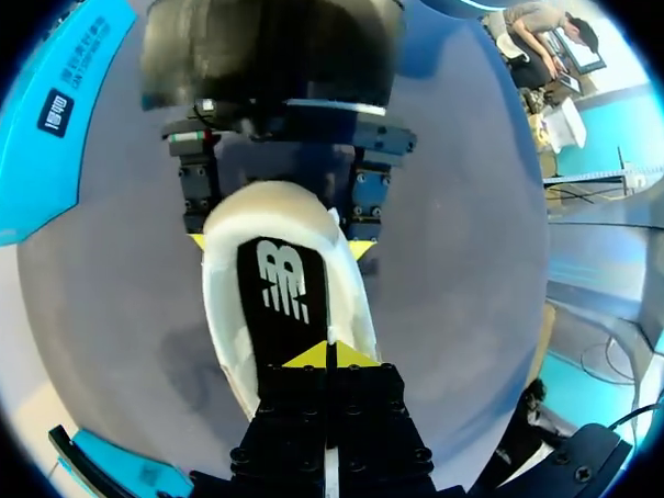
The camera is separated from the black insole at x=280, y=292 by 0.152 m.
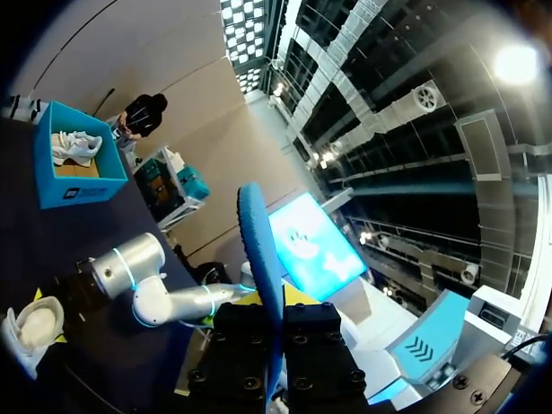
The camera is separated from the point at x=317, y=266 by 1.691 m.
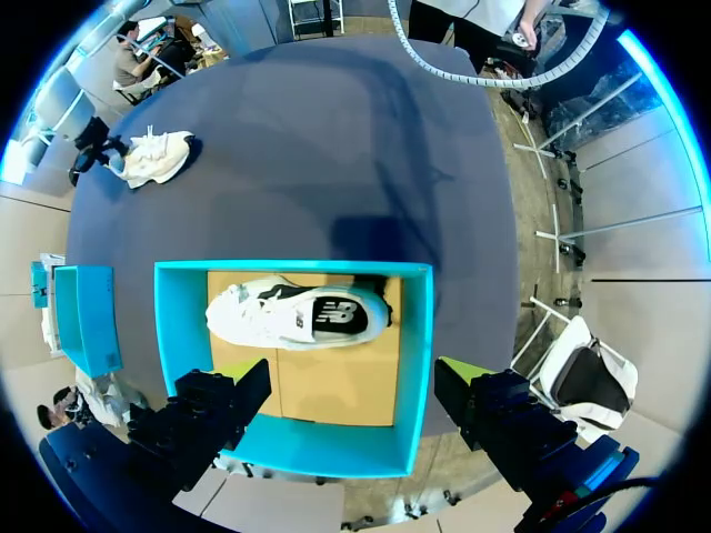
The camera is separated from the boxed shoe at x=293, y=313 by 0.279 m.
